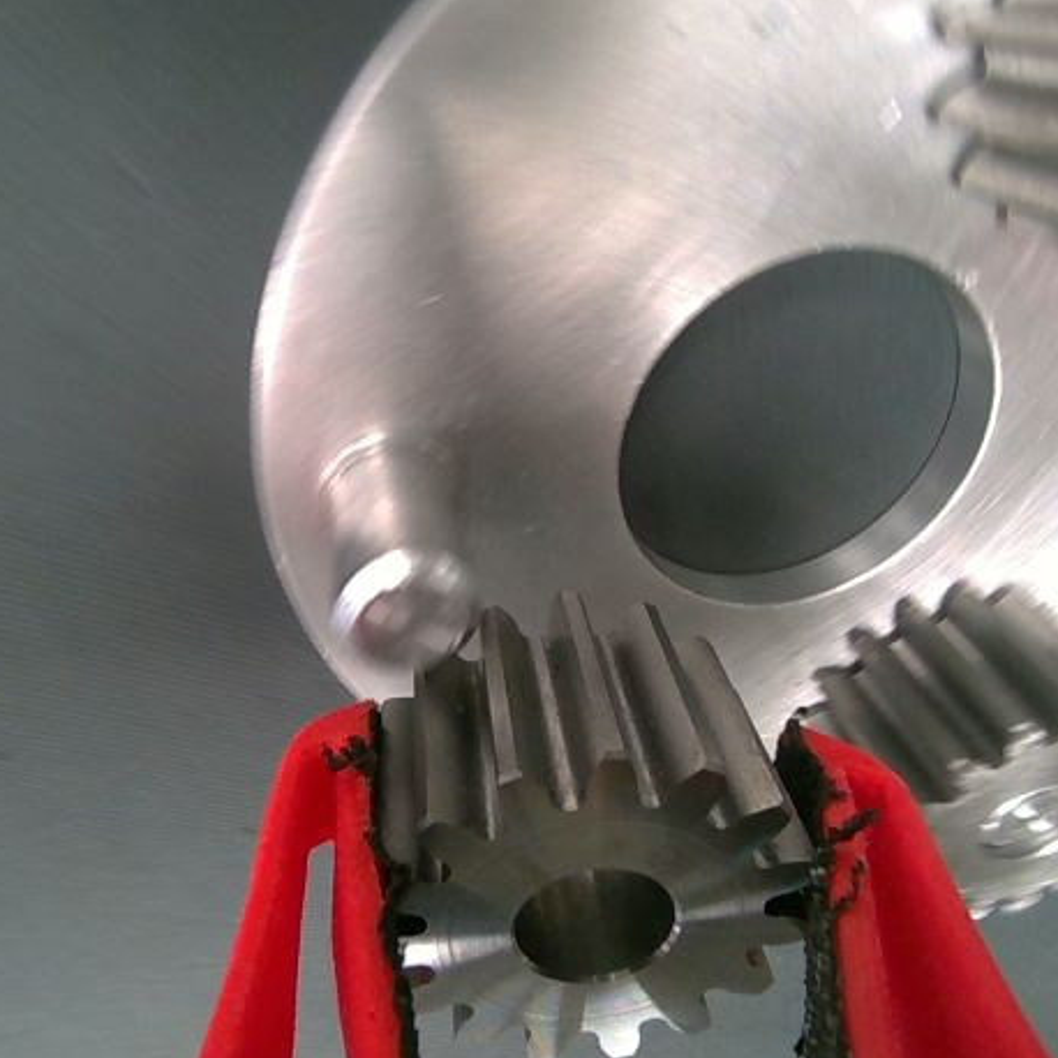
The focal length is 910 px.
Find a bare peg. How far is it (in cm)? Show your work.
Location: (393, 606)
Edges: (395, 441), (407, 667)
Apparent size = √((407 - 395)² + (667 - 441)²) = 226 px
True size ≈ 2.7 cm
Depth = focal length · true size / apparent size = 910 · 2.7 / 226 = 10.9 cm
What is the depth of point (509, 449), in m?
0.112
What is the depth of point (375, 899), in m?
0.075
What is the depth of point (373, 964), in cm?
7.1
